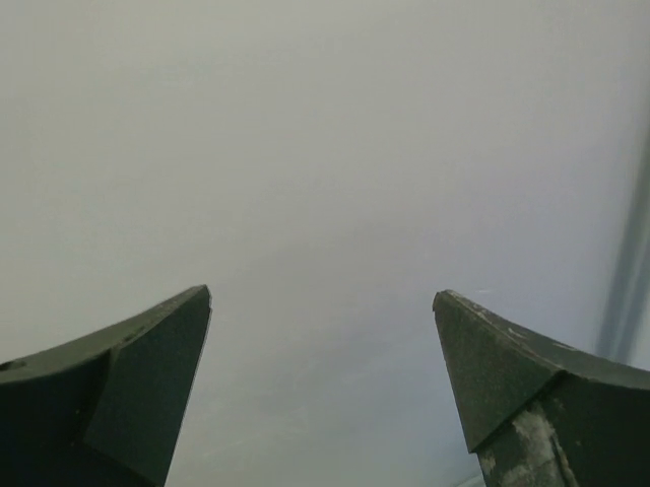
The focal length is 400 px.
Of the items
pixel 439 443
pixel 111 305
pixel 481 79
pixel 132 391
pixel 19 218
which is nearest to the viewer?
pixel 132 391

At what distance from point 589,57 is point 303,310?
310 millimetres

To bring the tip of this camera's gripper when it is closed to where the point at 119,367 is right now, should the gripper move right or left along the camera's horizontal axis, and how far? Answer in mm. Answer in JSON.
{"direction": "left", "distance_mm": 41}

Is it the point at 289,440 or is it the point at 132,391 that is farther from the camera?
the point at 289,440

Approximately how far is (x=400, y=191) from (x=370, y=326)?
5.00 inches

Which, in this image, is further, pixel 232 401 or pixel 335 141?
pixel 232 401

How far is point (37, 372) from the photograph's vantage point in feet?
0.199

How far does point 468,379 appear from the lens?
0.100 metres

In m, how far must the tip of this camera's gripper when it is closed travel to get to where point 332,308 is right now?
0.191

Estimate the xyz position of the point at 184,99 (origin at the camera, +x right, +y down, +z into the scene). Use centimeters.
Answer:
(-8.6, -8.9, 23.8)

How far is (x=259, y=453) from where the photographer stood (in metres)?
0.379

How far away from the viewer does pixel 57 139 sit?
22.5 cm

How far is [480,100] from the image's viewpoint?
301 mm

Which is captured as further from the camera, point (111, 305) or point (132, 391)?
point (111, 305)

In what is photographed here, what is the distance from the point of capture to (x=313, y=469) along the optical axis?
1.366 feet

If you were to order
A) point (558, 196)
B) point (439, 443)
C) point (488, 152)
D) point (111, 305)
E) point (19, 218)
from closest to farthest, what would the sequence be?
1. point (19, 218)
2. point (111, 305)
3. point (488, 152)
4. point (558, 196)
5. point (439, 443)

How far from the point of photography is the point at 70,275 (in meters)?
0.257

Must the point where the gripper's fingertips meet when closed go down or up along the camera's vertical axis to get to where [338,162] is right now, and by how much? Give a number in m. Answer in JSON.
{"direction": "up", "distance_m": 0.080}

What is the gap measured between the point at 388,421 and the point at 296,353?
15.7 centimetres

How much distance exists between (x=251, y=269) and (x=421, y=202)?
0.146 m

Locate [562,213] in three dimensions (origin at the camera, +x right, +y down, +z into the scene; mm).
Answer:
(229, -33, 382)

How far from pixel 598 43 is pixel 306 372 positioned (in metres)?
0.366

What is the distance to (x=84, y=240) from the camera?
0.251 meters

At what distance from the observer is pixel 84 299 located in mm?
266

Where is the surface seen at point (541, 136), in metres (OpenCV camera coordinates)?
(0.183, -0.094, 0.334)

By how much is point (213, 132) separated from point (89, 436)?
21.1cm

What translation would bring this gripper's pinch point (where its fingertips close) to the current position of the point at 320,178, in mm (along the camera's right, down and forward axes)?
(-2, -69, 135)
